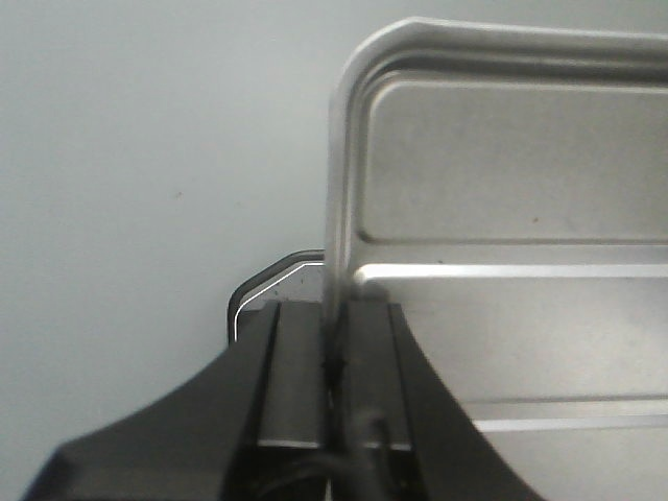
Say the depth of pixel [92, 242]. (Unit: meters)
about 0.903 m
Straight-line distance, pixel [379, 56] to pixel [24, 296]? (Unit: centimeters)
about 99.9 cm
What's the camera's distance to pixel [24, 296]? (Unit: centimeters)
about 93.3 cm
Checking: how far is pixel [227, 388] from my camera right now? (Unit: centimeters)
about 8.3 cm
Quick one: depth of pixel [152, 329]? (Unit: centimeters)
about 94.6 cm
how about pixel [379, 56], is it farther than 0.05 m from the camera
yep
